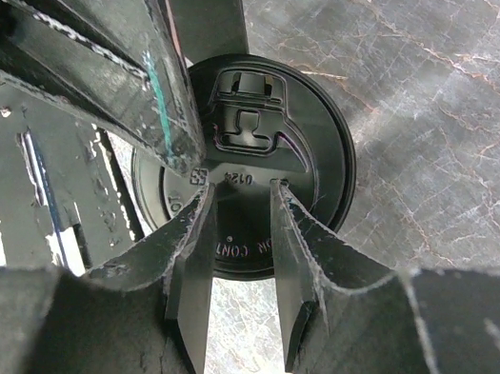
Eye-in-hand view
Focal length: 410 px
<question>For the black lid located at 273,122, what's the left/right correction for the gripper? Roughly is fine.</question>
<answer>Right by 1 cm</answer>
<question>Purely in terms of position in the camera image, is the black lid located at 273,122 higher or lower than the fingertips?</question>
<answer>Higher</answer>
